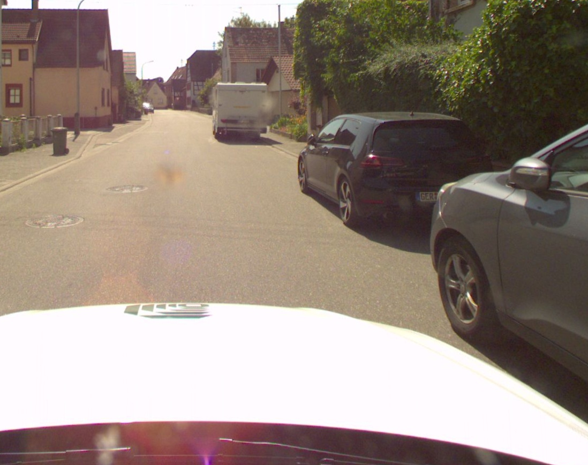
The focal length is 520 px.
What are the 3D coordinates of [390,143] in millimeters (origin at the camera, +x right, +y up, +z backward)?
(1081, 1059, -6609)

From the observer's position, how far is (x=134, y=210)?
25.2 ft

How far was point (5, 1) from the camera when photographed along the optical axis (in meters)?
20.8

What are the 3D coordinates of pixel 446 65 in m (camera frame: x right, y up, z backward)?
(2.53, 2.84, -9.43)

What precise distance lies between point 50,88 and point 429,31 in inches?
1119

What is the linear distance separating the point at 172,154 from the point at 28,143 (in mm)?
5864

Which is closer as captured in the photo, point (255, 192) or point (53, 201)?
point (53, 201)

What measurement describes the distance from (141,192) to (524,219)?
710cm

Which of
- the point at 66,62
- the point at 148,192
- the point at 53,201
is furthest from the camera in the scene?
the point at 66,62

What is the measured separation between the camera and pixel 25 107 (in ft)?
106

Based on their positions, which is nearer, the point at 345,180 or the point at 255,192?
the point at 345,180

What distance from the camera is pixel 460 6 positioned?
1432 cm

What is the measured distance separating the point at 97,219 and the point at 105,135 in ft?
74.4

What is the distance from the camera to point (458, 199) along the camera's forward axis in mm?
3864

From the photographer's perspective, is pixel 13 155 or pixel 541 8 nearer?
pixel 541 8

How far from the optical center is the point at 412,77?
10372 mm

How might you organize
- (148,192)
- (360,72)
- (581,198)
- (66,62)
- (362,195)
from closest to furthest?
1. (581,198)
2. (362,195)
3. (148,192)
4. (360,72)
5. (66,62)

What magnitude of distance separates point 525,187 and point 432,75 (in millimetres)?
6997

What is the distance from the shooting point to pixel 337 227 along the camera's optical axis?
707cm

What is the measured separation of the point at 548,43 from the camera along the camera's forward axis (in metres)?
6.73

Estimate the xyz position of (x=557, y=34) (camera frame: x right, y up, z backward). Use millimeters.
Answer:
(3042, 2365, -6816)

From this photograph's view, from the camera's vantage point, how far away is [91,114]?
34032 millimetres

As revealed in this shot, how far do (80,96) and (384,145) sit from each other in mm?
32214
